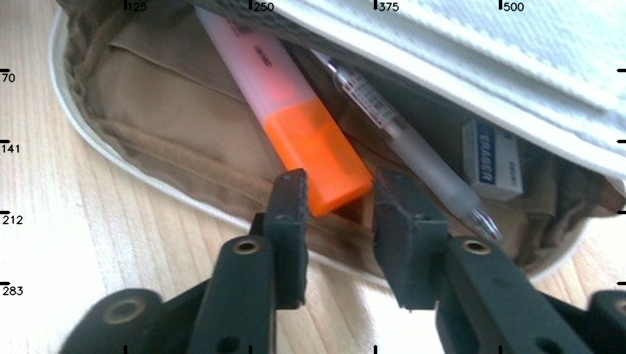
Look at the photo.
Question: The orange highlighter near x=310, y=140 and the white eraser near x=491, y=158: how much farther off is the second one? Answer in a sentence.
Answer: Depth difference is 2.0cm.

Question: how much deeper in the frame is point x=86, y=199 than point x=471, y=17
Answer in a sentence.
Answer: That's about 6.0cm.

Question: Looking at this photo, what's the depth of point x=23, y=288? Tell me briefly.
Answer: Somewhere near 11.4cm.

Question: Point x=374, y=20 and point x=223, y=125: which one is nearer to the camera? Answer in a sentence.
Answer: I'd say point x=374, y=20.

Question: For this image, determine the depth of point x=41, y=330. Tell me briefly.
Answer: Around 10.9cm.

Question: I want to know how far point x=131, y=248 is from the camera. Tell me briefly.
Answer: Depth: 12.1cm.

